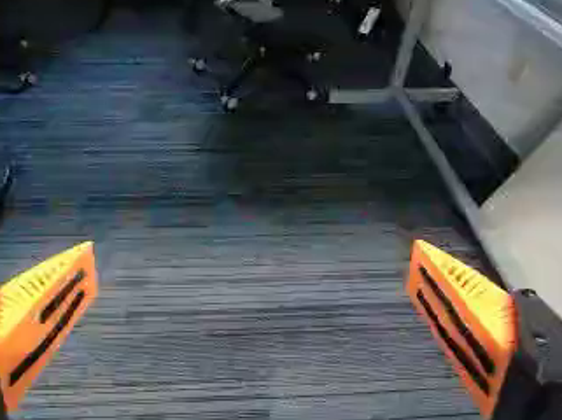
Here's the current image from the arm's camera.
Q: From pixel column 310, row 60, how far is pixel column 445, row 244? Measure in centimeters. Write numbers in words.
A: One hundred sixteen centimetres
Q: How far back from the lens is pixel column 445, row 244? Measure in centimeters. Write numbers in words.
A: One hundred thirty-one centimetres
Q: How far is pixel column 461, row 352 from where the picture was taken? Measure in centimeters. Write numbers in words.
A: Fifteen centimetres
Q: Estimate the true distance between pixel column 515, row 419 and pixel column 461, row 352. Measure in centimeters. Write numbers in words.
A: Three centimetres
